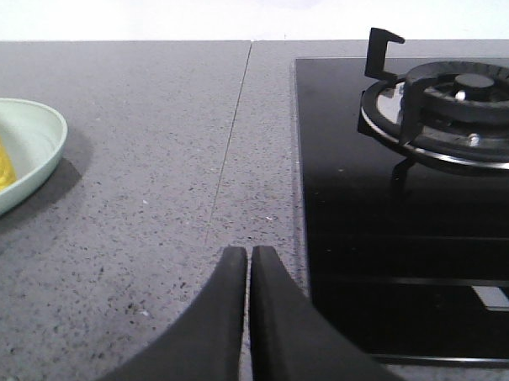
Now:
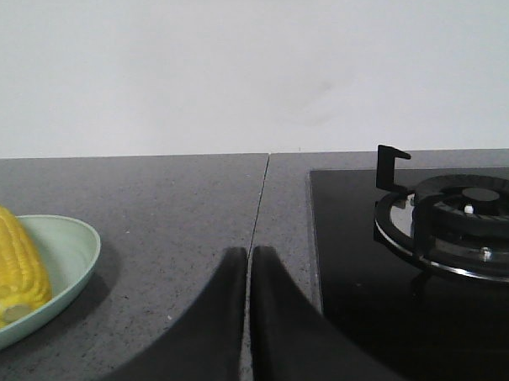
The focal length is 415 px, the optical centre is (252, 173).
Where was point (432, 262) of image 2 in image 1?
[417, 149]
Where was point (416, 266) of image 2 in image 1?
[401, 153]
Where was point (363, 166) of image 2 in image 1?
[352, 54]
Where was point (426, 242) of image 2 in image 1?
[413, 129]
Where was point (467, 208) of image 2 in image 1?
[459, 94]
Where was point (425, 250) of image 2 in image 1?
[411, 136]
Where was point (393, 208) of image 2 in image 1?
[380, 96]
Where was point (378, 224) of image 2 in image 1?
[364, 113]
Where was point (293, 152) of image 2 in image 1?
[277, 40]
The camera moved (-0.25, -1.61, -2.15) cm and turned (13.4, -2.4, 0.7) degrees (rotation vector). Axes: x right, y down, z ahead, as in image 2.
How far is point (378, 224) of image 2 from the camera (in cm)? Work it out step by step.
Match in image 1: (364, 113)
Lens distortion: small
Corrected for the turn = (364, 113) rotated by (-13.4, 2.4, -0.7) degrees = (382, 209)
Parallax in y = 209 - 224 = -15 px
Pixels from centre = 209 - 173 = 36 px
Depth = (focal length * move down - pixels from centre * move ahead) / parallax = (415 * (-1.61) - 36 * (-2.15)) / (-15) = (-668.15 - (-77.4)) / (-15) = -590.75 / (-15) = 39.4 cm
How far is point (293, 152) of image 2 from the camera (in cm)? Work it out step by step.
Match in image 1: (277, 40)
Lens distortion: small
Corrected for the turn = (277, 40) rotated by (-13.4, 2.4, -0.7) degrees = (292, 141)
Parallax in y = 141 - 152 = -11 px
Pixels from centre = 141 - 173 = -32 px
Depth = (focal length * move down - pixels from centre * move ahead) / parallax = (415 * (-1.61) - (-32) * (-2.15)) / (-11) = (-668.15 - 68.8) / (-11) = -736.95 / (-11) = 67.0 cm
